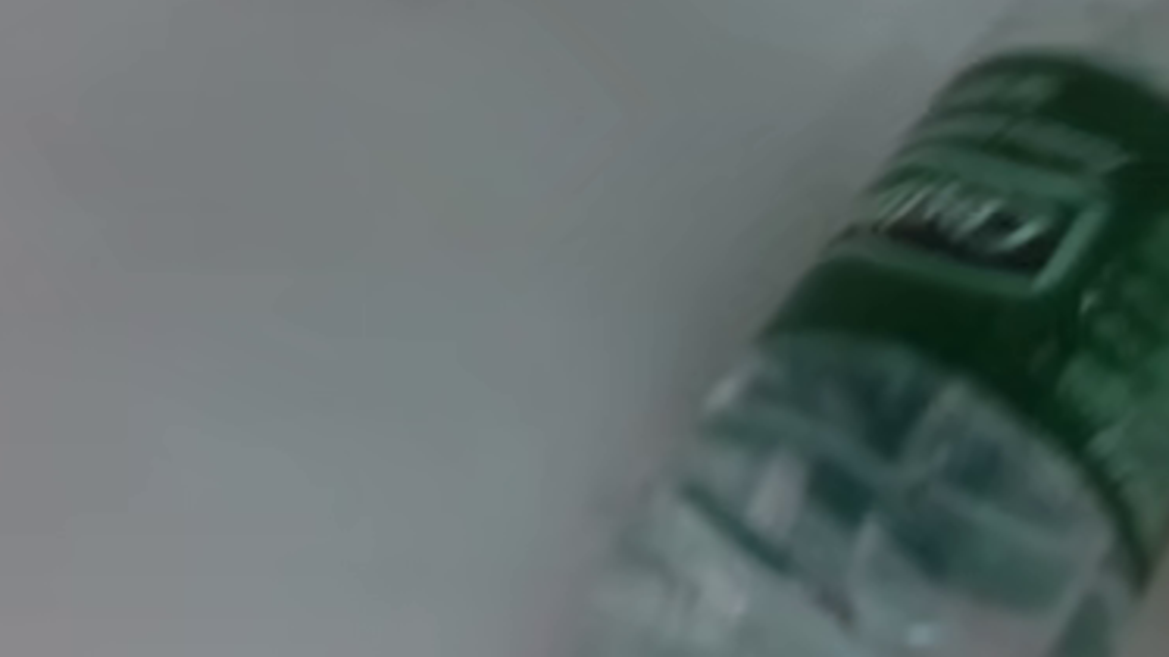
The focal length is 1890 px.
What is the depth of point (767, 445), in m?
0.222
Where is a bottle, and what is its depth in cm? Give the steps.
Pixel: (864, 605)
Endpoints: (700, 418), (1111, 656)
Size in pixels = sqrt((1111 - 700)^2 + (656 - 418)^2) = 475 px
Physical size: about 5.7 cm
Distance = focal length * physical size / size in pixels = 1890 * 5.7 / 475 = 22.7 cm
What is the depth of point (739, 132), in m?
0.285
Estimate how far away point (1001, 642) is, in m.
0.215
